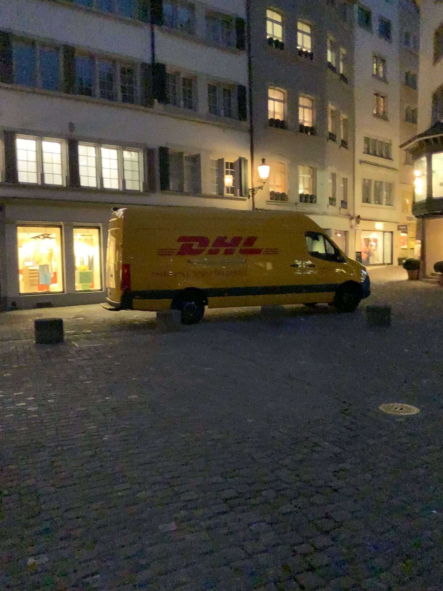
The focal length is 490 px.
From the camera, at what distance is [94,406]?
449 centimetres

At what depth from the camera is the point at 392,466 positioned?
3.04m

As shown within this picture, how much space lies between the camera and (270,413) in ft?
13.7

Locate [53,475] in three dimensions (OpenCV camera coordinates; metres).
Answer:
(-1.06, 1.17, 3.08)

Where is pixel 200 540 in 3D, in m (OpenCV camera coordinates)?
(-0.09, 1.19, 2.32)

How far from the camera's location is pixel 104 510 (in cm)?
262

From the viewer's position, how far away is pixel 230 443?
11.5 ft

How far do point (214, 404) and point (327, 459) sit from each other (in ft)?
5.00

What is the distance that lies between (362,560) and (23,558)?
152cm

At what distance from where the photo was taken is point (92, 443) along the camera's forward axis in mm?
3594

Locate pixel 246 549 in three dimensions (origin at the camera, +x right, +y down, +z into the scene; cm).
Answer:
(12, 120, 225)

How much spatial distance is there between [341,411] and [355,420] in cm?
25

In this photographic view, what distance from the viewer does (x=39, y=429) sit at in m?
3.93

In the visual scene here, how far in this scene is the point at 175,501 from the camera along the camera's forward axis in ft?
8.83

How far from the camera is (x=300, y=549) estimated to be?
7.33 ft
